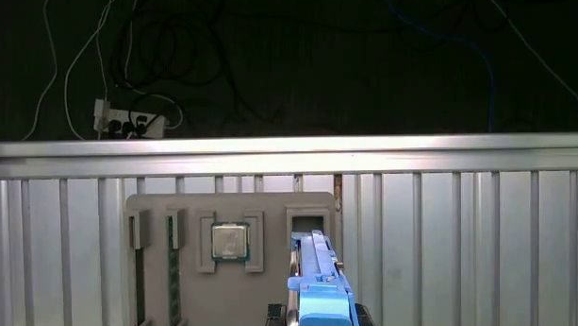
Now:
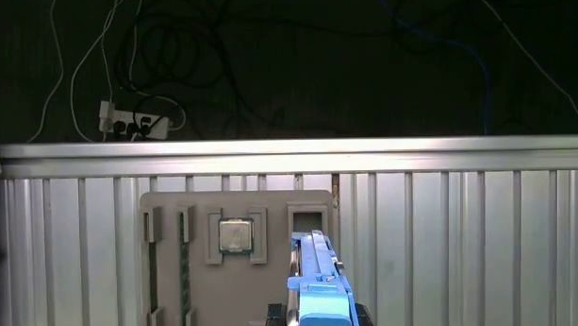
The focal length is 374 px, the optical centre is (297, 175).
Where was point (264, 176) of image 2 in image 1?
[261, 176]
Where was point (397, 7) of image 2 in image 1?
[399, 3]
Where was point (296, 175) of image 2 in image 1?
[295, 175]
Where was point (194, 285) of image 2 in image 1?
[185, 295]
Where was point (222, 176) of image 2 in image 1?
[216, 176]
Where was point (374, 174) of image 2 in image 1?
[380, 174]
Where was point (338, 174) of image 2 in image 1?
[340, 174]
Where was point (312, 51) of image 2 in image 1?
[312, 48]
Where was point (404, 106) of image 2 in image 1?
[407, 104]
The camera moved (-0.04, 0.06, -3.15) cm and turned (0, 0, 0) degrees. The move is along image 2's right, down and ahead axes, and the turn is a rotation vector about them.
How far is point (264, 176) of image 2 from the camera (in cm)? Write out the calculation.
Match in image 1: (261, 176)
Lens distortion: small
Without the rotation = (261, 176) rotated by (0, 0, 0) degrees = (261, 176)
Parallax in x = 261 - 264 = -3 px, too small to triangulate
Estimated depth ≈ 40.8 cm
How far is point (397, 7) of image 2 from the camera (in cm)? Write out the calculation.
Match in image 1: (399, 3)
Lens distortion: small
Without the rotation = (399, 3) rotated by (0, 0, 0) degrees = (399, 3)
Parallax in y = 3 - 7 = -4 px, too small to triangulate
Estimated depth ≈ 121.9 cm
